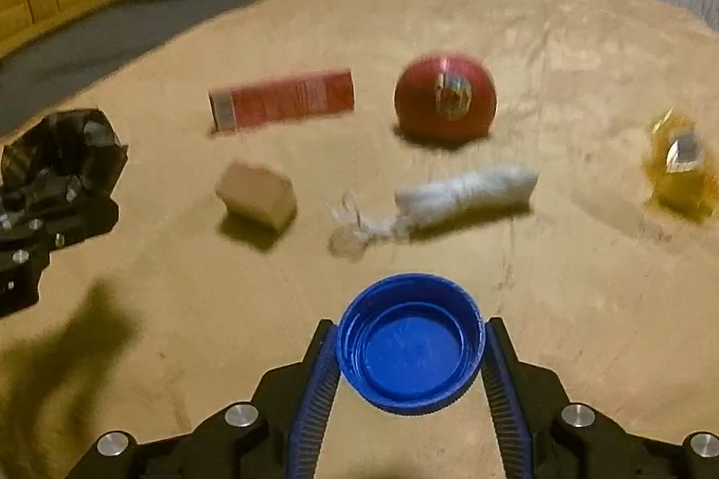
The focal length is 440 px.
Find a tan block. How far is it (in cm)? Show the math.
Position in the image: (256, 196)
Edge pixels: (246, 220), (270, 168)
Apparent size = √((270 − 246)² + (220 − 168)²) = 57 px
Actual size ≈ 3.6 cm
Distance from the camera = focal length × actual size ÷ apparent size = 440 × 3.6 ÷ 57 = 27.8 cm
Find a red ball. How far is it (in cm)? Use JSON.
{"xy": [445, 99], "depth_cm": 30.7}
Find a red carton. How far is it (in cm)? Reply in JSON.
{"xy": [281, 99], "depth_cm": 36.1}
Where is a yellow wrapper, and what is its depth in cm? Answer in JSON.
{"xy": [682, 167], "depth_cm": 25.4}
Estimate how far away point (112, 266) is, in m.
0.237
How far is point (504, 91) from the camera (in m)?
0.437
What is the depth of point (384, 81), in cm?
45.8
